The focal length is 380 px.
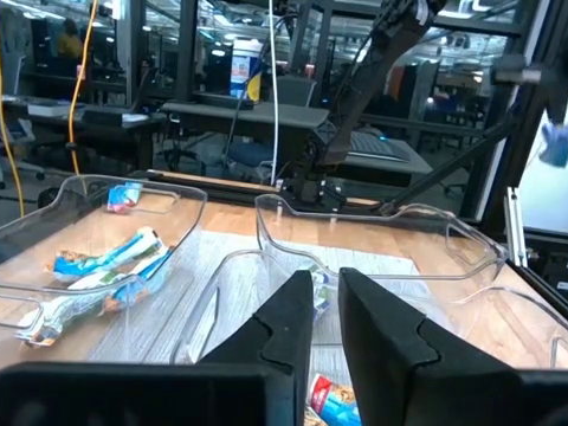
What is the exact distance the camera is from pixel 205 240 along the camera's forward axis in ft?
1.924

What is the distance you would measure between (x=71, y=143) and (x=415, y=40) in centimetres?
173.7

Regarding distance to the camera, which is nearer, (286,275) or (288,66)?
(286,275)

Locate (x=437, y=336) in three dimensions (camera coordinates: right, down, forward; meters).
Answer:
(0.026, 0.021, 0.065)

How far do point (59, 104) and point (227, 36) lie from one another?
1191 millimetres

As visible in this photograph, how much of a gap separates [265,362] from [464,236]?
78.3cm

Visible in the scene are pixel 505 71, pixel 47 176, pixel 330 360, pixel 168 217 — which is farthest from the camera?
pixel 47 176

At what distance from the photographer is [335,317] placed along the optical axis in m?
0.427

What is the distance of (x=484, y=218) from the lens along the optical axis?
0.749m

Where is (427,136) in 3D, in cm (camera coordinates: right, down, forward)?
(124.6, -66.1, 333.7)

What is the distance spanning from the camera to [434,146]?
11.000 feet

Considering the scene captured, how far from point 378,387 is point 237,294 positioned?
1.300ft

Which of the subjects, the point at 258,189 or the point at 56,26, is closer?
the point at 258,189

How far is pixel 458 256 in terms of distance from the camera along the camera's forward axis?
656 millimetres

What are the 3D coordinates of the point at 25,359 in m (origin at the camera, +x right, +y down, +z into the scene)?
(-0.218, 0.123, 0.315)

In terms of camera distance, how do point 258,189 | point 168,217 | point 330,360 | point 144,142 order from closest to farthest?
point 330,360, point 168,217, point 258,189, point 144,142

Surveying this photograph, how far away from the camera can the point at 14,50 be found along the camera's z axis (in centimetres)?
331.5

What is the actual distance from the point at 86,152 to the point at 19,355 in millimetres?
1880

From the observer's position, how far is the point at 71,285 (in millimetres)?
402

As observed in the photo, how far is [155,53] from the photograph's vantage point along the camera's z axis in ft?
10.655

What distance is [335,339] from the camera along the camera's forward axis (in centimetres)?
39.5

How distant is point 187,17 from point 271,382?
3.943 feet

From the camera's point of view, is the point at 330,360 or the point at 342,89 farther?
the point at 342,89
